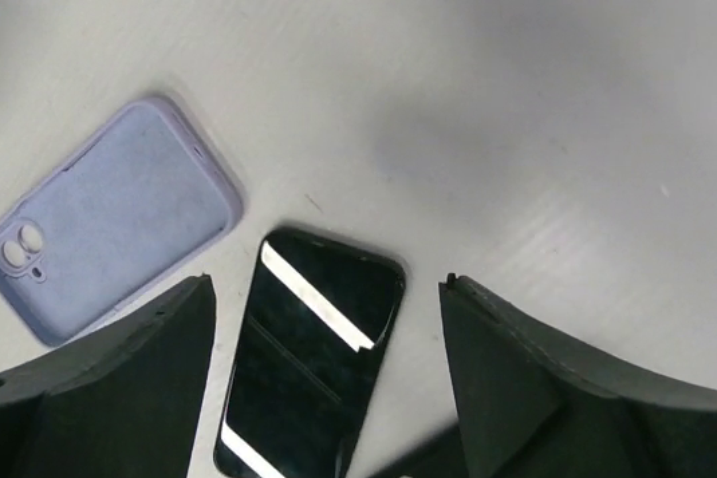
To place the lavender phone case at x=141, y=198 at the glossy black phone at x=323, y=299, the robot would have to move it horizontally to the right in the image.
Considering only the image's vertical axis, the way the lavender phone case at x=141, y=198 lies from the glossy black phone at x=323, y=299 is up.
